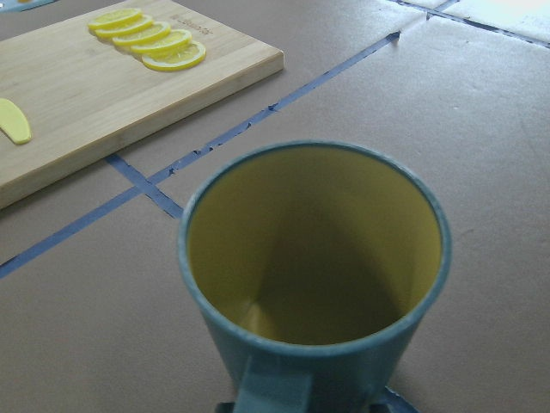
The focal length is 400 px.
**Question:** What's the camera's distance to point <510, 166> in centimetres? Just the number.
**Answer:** 27.7

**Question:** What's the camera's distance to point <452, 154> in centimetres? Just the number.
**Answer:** 28.8

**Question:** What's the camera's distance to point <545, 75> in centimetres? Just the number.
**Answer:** 35.7

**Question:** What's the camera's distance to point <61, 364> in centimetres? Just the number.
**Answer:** 19.4

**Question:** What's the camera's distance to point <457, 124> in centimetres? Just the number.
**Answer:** 31.2

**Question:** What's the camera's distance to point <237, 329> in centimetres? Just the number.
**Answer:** 10.7

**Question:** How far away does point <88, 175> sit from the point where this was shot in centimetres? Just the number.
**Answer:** 28.9

